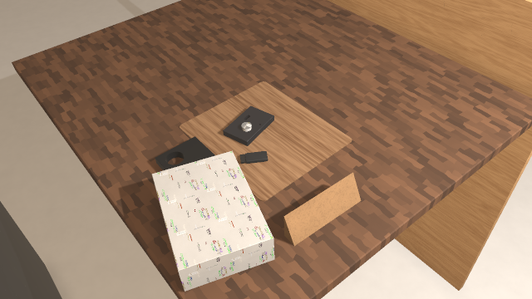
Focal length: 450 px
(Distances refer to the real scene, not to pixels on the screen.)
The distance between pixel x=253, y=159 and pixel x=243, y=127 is 8 centimeters.
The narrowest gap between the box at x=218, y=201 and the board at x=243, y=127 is 8 centimeters.
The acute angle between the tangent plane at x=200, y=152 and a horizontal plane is 0 degrees.
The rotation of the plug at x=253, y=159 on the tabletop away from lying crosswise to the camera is 7 degrees.
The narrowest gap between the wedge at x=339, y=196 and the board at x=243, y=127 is 21 centimeters.
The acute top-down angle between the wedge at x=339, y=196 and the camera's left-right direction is 37 degrees.
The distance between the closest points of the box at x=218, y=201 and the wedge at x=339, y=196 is 3 centimeters.
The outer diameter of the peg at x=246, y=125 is 2 centimeters.
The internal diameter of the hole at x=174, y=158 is 4 centimeters.
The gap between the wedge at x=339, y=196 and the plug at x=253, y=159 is 15 centimeters.
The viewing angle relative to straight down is 46 degrees.
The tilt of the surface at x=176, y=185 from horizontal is 0 degrees.
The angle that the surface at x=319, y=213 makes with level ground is 63 degrees.
